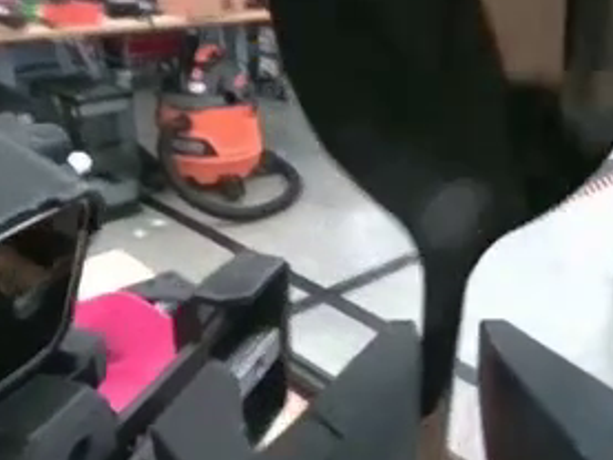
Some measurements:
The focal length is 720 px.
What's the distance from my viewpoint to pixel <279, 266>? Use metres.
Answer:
about 0.2 metres
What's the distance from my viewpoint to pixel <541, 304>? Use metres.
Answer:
about 2.4 metres
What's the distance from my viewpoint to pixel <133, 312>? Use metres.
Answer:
about 0.6 metres
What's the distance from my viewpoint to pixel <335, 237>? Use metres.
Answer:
about 2.8 metres
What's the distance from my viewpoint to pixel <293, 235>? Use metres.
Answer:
about 2.8 metres
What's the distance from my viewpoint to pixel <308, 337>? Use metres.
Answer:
about 2.2 metres
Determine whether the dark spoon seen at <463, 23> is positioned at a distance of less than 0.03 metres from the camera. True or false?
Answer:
false
